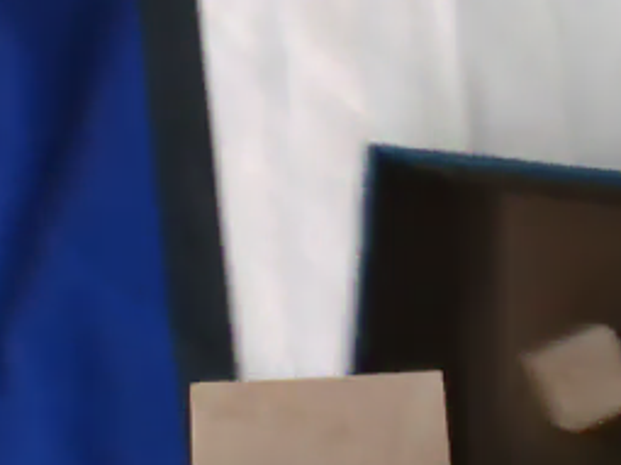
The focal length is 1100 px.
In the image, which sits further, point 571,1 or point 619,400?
point 571,1

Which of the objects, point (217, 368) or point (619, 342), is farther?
point (217, 368)

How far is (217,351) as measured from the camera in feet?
1.419

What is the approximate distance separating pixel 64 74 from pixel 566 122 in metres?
0.199

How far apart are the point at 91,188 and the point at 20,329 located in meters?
0.062

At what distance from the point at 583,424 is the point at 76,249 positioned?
205mm

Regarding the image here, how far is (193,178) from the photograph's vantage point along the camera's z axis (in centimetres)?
43.8

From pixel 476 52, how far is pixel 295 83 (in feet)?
0.240

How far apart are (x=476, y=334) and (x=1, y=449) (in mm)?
190

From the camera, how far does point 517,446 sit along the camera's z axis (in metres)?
0.424

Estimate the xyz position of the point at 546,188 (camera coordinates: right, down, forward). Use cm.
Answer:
(9.3, -1.7, 42.8)

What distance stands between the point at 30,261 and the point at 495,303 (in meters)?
0.183

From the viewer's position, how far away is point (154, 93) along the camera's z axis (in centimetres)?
44.1

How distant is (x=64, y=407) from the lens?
432 mm

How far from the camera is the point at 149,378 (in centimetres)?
43.2

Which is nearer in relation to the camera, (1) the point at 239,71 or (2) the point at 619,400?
(2) the point at 619,400

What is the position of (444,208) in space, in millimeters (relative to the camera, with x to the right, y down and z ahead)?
(53, -10, 432)

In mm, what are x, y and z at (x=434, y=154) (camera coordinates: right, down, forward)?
(42, -26, 369)

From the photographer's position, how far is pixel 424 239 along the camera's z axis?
431 millimetres

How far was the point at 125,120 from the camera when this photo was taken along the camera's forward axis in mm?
440

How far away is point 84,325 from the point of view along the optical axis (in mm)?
434
